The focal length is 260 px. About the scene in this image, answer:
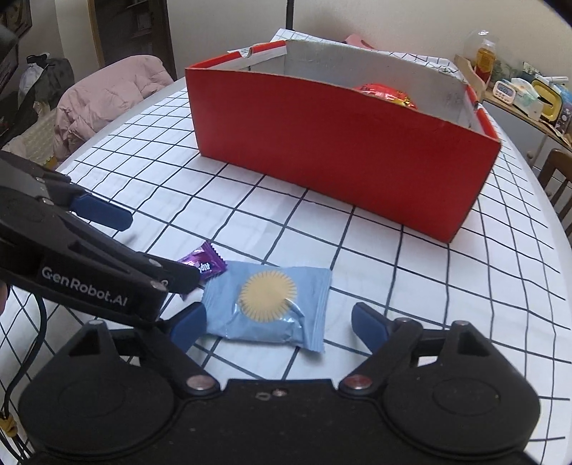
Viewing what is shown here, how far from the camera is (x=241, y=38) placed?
87.9 cm

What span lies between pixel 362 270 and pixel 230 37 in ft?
3.85

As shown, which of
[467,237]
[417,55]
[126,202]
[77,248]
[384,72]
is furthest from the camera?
[417,55]

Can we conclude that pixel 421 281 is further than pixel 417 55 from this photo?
No

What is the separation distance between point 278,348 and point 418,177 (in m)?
0.15

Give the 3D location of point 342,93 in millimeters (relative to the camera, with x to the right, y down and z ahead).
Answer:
(42, -100, 155)

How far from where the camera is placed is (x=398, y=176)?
0.18m

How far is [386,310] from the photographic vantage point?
6.59 inches

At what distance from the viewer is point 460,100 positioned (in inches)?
9.92

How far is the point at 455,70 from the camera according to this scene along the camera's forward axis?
1.854 feet

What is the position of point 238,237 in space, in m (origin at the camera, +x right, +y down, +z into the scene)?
(-0.033, -0.004, 0.208)

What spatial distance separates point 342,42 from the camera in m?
0.74

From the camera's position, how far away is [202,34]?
35.03 inches

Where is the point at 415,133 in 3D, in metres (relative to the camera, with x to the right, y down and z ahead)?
(0.090, -0.072, 0.150)

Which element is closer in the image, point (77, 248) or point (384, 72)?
point (77, 248)

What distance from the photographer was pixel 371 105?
0.15 m

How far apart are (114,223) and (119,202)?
0.07 meters

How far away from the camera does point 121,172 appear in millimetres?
273

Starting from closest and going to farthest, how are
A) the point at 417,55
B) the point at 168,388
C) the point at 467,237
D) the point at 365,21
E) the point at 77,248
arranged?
the point at 168,388 < the point at 77,248 < the point at 467,237 < the point at 417,55 < the point at 365,21

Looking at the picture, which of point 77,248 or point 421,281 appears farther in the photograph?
point 421,281

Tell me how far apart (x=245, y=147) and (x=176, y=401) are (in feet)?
0.76

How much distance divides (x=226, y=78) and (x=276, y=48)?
185 millimetres

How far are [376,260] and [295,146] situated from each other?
113 mm
